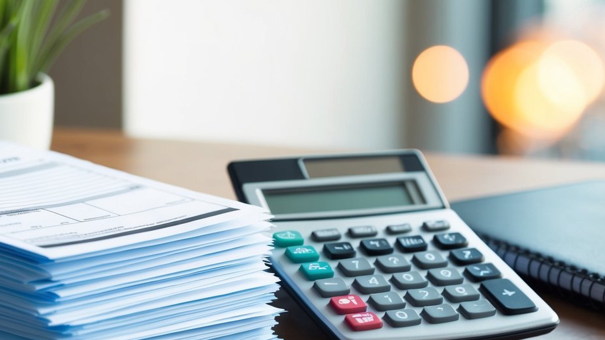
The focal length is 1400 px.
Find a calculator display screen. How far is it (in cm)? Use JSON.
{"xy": [341, 197], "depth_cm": 82.2}
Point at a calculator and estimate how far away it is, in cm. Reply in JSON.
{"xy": [385, 254], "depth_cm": 77.2}
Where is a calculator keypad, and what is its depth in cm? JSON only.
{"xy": [400, 274], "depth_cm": 75.2}
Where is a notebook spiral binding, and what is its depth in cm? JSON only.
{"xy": [559, 274], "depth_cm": 78.9}
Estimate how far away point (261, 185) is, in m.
0.813
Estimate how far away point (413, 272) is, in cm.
75.5
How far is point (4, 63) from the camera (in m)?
0.964
